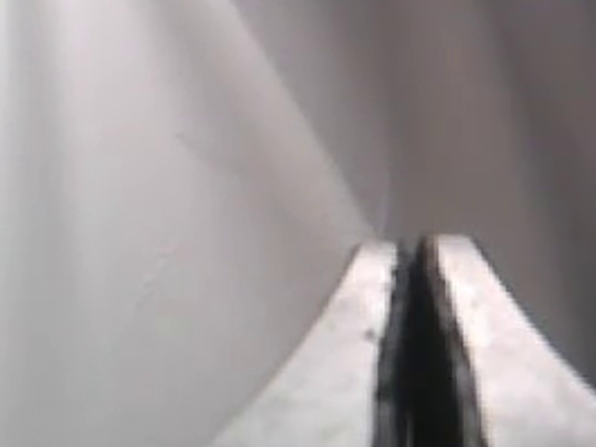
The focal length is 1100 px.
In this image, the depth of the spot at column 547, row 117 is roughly 91.0 cm.
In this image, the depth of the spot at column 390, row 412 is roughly 8.4 cm.
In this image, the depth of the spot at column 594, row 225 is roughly 89.2 cm.
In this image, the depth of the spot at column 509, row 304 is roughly 9.9 cm.
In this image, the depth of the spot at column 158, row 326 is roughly 77.0 cm.
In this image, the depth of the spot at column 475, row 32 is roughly 91.7 cm.
